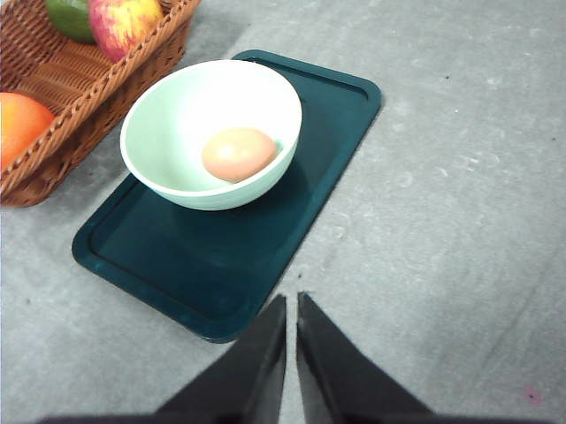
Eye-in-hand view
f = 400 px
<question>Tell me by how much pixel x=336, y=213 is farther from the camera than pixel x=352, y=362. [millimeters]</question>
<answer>Around 233 mm.</answer>
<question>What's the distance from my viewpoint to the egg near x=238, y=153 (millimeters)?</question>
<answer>Around 299 mm.</answer>
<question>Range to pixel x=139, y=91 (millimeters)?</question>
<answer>Around 390 mm.</answer>
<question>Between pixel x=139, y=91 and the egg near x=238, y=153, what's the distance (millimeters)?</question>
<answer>Around 159 mm.</answer>
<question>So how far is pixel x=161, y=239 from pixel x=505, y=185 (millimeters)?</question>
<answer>Around 272 mm.</answer>
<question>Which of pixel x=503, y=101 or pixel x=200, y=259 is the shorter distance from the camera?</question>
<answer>Pixel x=200, y=259.</answer>
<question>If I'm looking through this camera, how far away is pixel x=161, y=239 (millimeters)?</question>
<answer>Around 316 mm.</answer>
